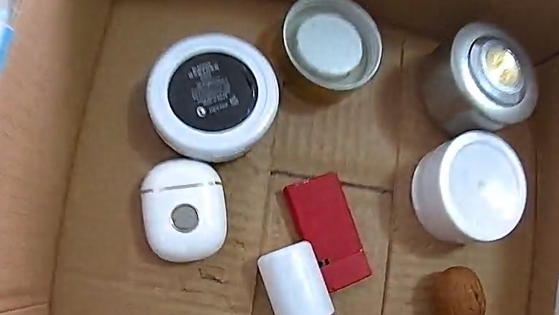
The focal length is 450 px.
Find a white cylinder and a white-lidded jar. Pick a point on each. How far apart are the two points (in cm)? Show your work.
White cylinder: at (294, 294), depth ~ 22.9 cm
White-lidded jar: at (469, 185), depth ~ 23.3 cm
Gap across the image ~ 11.6 cm
Depth gap = 23.3 - 22.9 = 0.4 cm
Total distance = sqrt(gap across the image**2 + depth gap**2) = sqrt(11.6**2 + 0.4**2) = 11.6 cm
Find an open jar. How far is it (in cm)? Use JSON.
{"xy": [332, 40], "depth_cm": 25.2}
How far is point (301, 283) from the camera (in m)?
0.230
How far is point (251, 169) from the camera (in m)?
0.259
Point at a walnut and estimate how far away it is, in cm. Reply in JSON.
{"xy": [459, 297], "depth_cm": 24.0}
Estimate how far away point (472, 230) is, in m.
0.230
